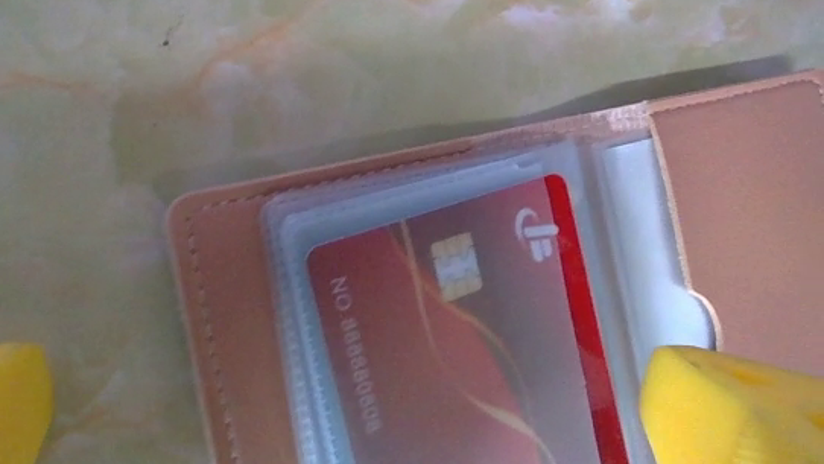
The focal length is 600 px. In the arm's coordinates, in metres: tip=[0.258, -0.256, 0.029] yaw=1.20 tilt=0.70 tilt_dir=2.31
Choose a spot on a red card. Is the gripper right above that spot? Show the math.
Red card: pixel (456, 309)
Where the gripper would land: (334, 331)
Gap right in the picture ≈ 0.024 m
Gap up in the picture ≈ 0.003 m
Picture right, in the arm's axes = (cos(yaw), sin(yaw)) = (cos(1.20), sin(1.20)) = (0.362, 0.932)
Picture up, in the arm's axes = (-sin(yaw), cos(yaw)) = (-0.932, 0.362)
Move = gap right × picture right + gap up × picture up = 0.024 × (0.362, 0.932) + 0.003 × (-0.932, 0.362) = (0.006, 0.023) m
New position = tip + move = (0.258, -0.256) + (0.006, 0.023) = (0.264, -0.233) m
Distance to move = √(0.006² + 0.023²) = 0.024 m
Lined up (within 0.02 m)? 0.024 ≥ 0.02, so no
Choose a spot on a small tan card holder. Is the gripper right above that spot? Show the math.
Small tan card holder: pixel (741, 146)
Where the gripper would land: (334, 331)
Gap right in the picture ≈ 0.100 m
Gap up in the picture ≈ 0.036 m
Picture right, in the arm's axes = (cos(yaw), sin(yaw)) = (cos(1.20), sin(1.20)) = (0.362, 0.932)
Picture up, in the arm's axes = (-sin(yaw), cos(yaw)) = (-0.932, 0.362)
Move = gap right × picture right + gap up × picture up = 0.100 × (0.362, 0.932) + 0.036 × (-0.932, 0.362) = (0.003, 0.106) m
New position = tip + move = (0.258, -0.256) + (0.003, 0.106) = (0.261, -0.150) m
Distance to move = √(0.003² + 0.106²) = 0.106 m
Lined up (within 0.02 m)? 0.106 ≥ 0.02, so no
